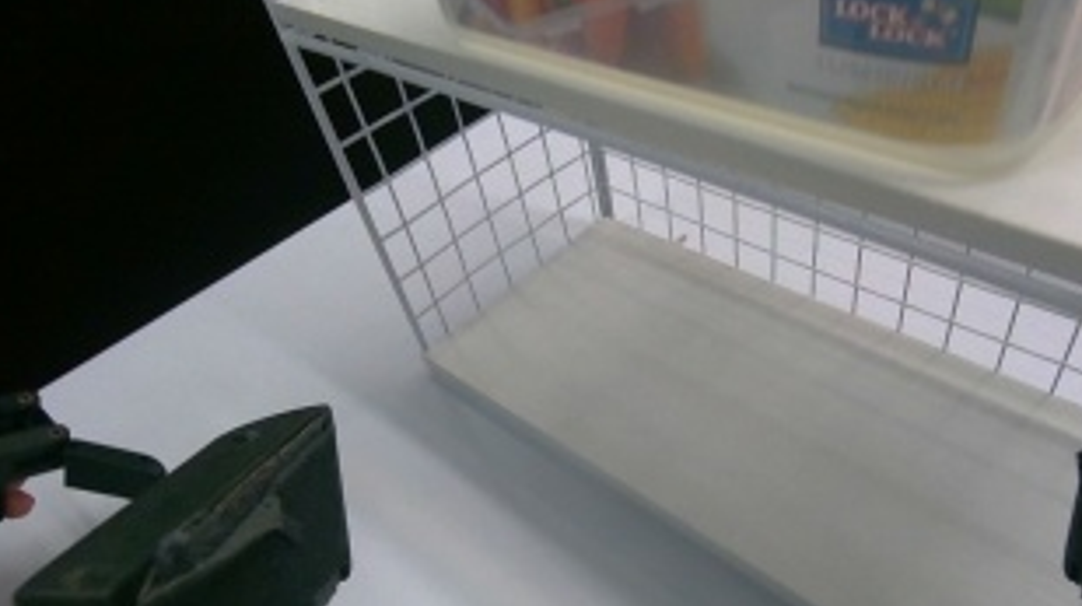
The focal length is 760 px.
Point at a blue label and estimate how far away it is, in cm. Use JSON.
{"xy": [891, 15], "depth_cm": 14.0}
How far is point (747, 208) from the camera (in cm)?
48.9
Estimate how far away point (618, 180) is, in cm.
51.9
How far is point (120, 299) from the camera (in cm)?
72.0
